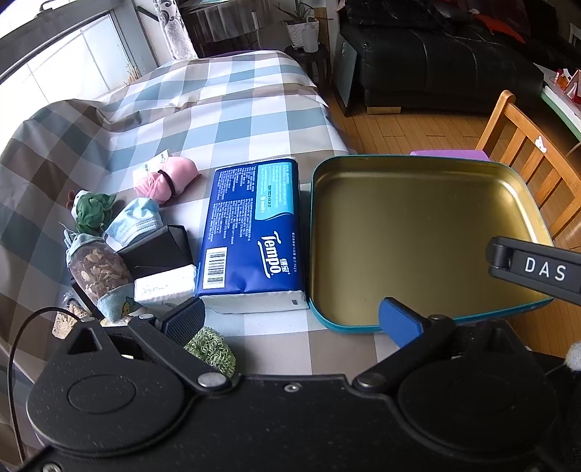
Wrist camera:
Between the green plush located at 92,210 and the patterned sock roll located at 100,272, the object deeper in the scene is the green plush.
In this image, the depth of the checked tablecloth located at 218,112 is roughly 456 mm.
From the viewpoint of this photo, the black box located at 156,251 is 262 mm away.
Checking the blue Tempo tissue pack located at 254,232 against the spot at 347,93, the one with less depth is the blue Tempo tissue pack located at 254,232.
The distance from the camera to the face mask located at 136,220 is 290 mm.
For the spot at 498,254 versus the spot at 222,316, the deeper object is the spot at 222,316.
